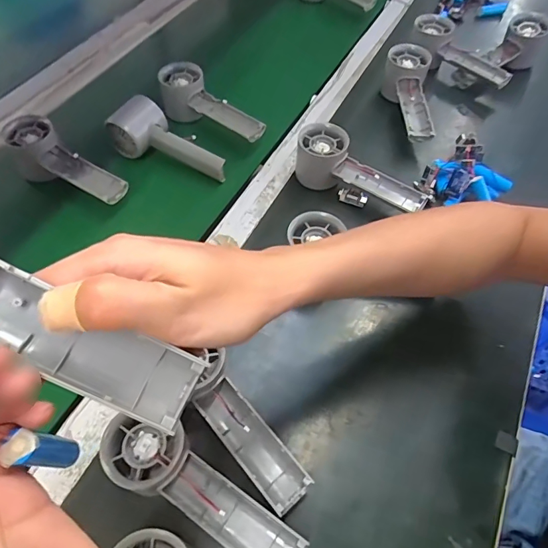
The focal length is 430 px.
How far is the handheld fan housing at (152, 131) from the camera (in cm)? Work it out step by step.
Edges: (125, 102), (223, 182)
Actual span: about 15.6 cm
Span in pixels = sqrt((223 - 125)^2 + (182 - 102)^2) = 127 px
Depth = focal length * actual span / span in pixels = 430 * 15.6 / 127 = 52.8 cm
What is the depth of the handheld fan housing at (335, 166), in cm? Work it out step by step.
Edges: (295, 164), (429, 197)
Actual span: about 16.3 cm
Span in pixels = sqrt((429 - 295)^2 + (197 - 164)^2) = 138 px
Depth = focal length * actual span / span in pixels = 430 * 16.3 / 138 = 50.8 cm
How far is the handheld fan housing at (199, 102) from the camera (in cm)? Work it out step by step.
Edges: (166, 65), (253, 142)
Actual span: about 15.2 cm
Span in pixels = sqrt((253 - 166)^2 + (142 - 65)^2) = 116 px
Depth = focal length * actual span / span in pixels = 430 * 15.2 / 116 = 56.3 cm
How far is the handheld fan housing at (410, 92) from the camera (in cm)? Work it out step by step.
Edges: (406, 43), (411, 141)
Actual span: about 13.3 cm
Span in pixels = sqrt((411 - 406)^2 + (141 - 43)^2) = 98 px
Depth = focal length * actual span / span in pixels = 430 * 13.3 / 98 = 58.4 cm
